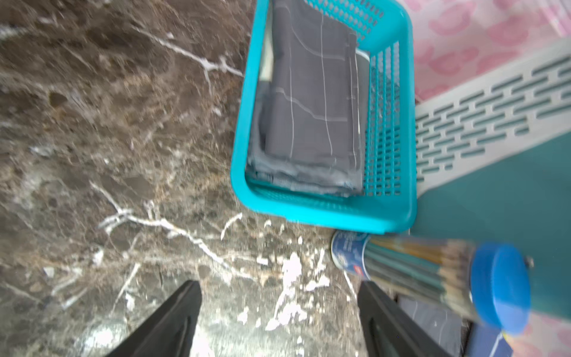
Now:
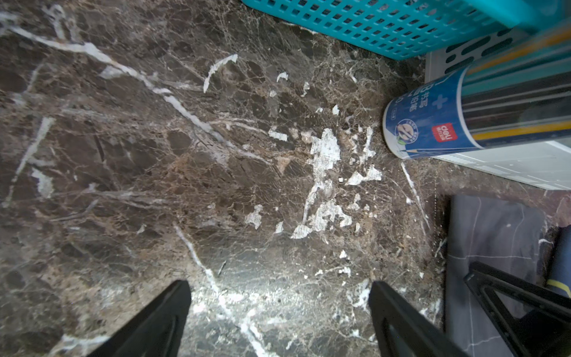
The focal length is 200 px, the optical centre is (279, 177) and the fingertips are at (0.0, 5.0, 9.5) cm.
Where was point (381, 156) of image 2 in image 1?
[329, 268]
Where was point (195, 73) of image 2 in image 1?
[217, 228]
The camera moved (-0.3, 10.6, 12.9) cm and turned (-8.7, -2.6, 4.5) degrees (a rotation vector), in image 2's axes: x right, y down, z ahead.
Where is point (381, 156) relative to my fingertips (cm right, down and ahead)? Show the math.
In image 1: (329, 268)
Lens distortion: small, but non-square pixels can throw off triangulation
Depth ≈ 22.0 cm
Right of the camera = (x − centre x) × depth ÷ focal length = (381 − 279) × 22.0 ÷ 200 = 11.2 cm
Down from the camera = (y − centre y) × depth ÷ focal length = (156 − 177) × 22.0 ÷ 200 = -2.3 cm
From the fingertips = (right, down, depth) − fingertips = (11.2, -2.3, 22.0) − (0.0, 5.0, 9.5) = (11.2, -7.3, 12.5) cm
Would the fingertips close on that exact spot? no
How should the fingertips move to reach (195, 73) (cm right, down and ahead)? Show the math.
In image 1: (217, 228)
Lens distortion: small, but non-square pixels can throw off triangulation
Depth ≈ 15.7 cm
Right of the camera ≈ -6.6 cm
Down from the camera ≈ -7.7 cm
From the fingertips = (right, down, depth) − fingertips = (-6.6, -7.7, 15.7) − (0.0, 5.0, 9.5) = (-6.6, -12.7, 6.2) cm
Would the fingertips close on that exact spot? no
